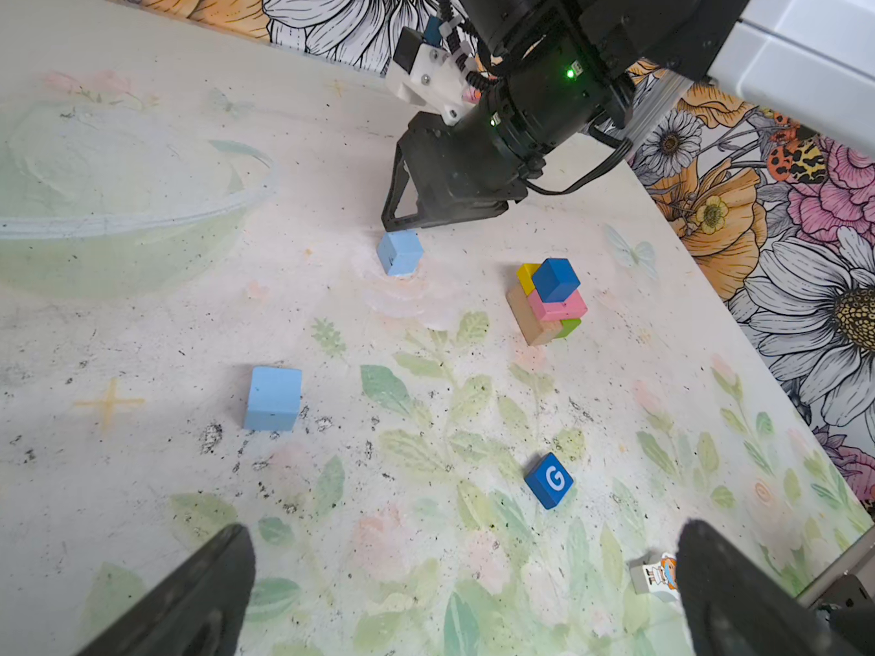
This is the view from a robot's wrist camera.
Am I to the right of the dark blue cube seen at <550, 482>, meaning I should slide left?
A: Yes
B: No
B
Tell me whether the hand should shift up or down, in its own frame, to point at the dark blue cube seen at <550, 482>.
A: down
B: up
A
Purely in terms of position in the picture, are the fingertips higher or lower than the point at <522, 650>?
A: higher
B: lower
A
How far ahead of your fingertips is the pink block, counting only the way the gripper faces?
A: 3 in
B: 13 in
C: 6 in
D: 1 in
B
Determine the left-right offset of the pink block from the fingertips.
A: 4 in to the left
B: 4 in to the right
B
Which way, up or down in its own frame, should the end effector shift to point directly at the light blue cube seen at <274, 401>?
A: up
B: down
B
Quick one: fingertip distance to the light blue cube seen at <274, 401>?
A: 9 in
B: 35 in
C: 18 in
A
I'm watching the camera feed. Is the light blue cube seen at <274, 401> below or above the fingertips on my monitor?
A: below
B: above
B
